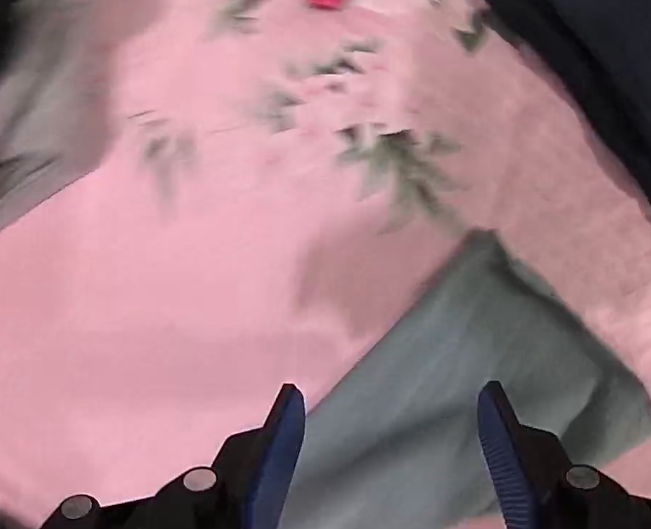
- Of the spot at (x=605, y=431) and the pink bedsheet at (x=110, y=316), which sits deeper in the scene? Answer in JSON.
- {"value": "pink bedsheet at (x=110, y=316)"}
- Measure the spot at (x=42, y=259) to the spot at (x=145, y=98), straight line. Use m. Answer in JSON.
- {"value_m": 0.100}
